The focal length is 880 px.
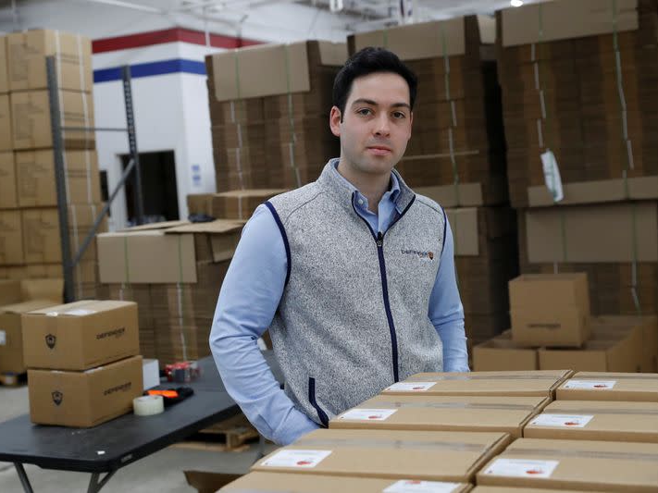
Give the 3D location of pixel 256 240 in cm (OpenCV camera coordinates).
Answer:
(-16, -1, 191)

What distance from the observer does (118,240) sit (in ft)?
18.1

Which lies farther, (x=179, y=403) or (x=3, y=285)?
(x=3, y=285)

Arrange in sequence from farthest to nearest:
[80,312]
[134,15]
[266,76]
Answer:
1. [134,15]
2. [266,76]
3. [80,312]

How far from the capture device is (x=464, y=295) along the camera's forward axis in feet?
18.6

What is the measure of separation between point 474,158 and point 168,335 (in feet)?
7.37

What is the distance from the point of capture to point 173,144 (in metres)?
10.6

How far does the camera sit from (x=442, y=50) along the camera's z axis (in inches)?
217

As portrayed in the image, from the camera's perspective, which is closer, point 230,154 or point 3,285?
point 230,154

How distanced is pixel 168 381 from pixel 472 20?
3.00 metres

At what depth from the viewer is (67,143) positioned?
7908 mm

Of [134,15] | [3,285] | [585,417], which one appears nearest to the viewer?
[585,417]

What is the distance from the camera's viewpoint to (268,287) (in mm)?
1916

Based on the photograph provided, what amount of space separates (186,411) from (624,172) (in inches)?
113

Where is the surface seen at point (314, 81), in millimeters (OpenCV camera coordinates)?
(-100, -1112, 5909)

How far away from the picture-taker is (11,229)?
8068 millimetres

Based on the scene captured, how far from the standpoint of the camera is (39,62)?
25.4ft

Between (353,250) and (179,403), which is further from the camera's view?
(179,403)

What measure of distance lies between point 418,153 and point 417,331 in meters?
3.75

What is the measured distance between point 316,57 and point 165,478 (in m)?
2.90

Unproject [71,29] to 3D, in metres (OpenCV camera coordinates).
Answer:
(-3.26, -2.76, 11.06)

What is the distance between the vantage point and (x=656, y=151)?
4.90 m

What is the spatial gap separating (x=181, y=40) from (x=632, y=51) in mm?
6731
